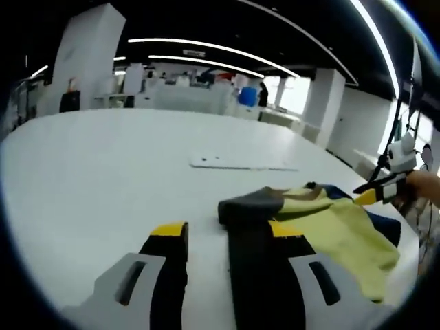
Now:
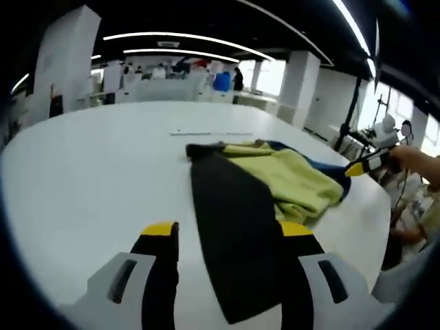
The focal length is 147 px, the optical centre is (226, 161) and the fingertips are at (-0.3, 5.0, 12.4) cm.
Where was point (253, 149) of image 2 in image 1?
[312, 202]
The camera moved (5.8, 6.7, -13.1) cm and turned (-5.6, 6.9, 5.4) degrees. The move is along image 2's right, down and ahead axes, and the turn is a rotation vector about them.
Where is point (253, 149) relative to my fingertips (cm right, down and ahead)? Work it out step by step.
In image 1: (312, 202)
Lens distortion: too large to triangulate
Estimated depth: about 36.9 cm
Right of the camera: about 7.0 cm
Down from the camera: about -3.1 cm
From the fingertips = (right, down, depth) - fingertips = (7.0, -3.1, 36.9) - (-0.3, 5.0, 12.4) = (7.3, -8.1, 24.5) cm
If I closed now, would that point be between the fingertips? no
